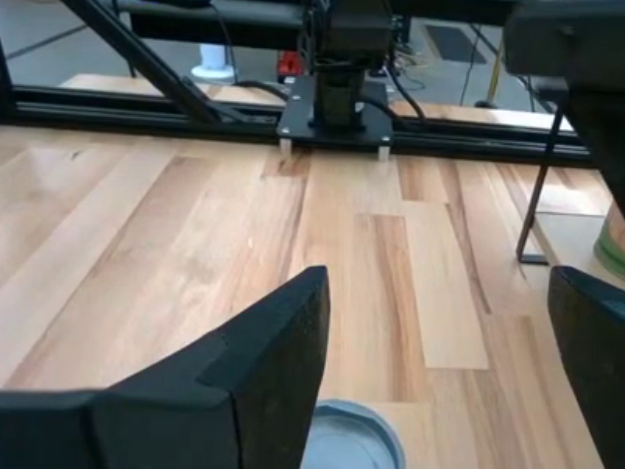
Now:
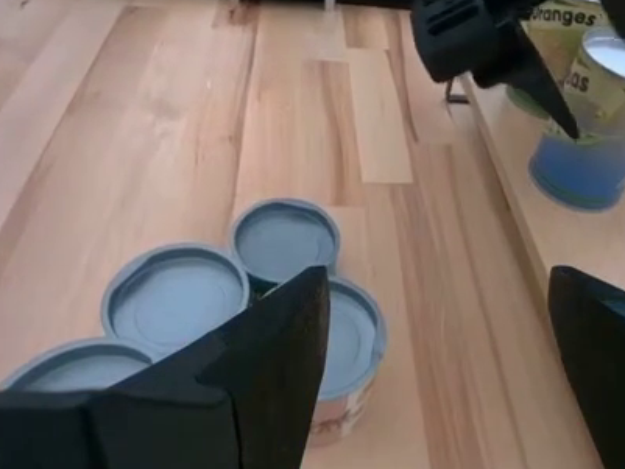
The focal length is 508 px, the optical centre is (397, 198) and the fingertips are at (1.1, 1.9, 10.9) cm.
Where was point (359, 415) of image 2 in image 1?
out of view
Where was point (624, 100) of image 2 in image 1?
out of view
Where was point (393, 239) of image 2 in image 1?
[469, 452]
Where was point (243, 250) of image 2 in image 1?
out of view
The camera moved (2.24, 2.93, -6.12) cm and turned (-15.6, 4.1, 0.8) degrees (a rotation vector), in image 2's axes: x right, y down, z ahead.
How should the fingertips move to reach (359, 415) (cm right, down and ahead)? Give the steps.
Match in image 1: out of view, so can't triangulate
Depth ≈ 26.3 cm
Right of the camera = (x − centre x) × depth ÷ focal length = (359 − 397) × 26.3 ÷ 508 = -2.0 cm
Down from the camera = (y − centre y) × depth ÷ focal length = (415 − 198) × 26.3 ÷ 508 = 11.2 cm
From the fingertips = (right, down, depth) − fingertips = (-2.0, 11.2, 26.3) − (1.1, 1.9, 10.9) = (-3.1, 9.3, 15.4) cm
Would the fingertips close on that exact spot? no
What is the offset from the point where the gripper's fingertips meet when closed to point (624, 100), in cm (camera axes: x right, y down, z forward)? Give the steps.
Match in image 1: out of view, so can't triangulate
Depth ≈ 28.9 cm
Right of the camera = (x − centre x) × depth ÷ focal length = (624 − 397) × 28.9 ÷ 508 = 12.9 cm
Down from the camera = (y − centre y) × depth ÷ focal length = (100 − 198) × 28.9 ÷ 508 = -5.6 cm
From the fingertips = (right, down, depth) − fingertips = (12.9, -5.6, 28.9) − (1.1, 1.9, 10.9) = (11.8, -7.5, 18.0) cm
Would the fingertips close on that exact spot? no
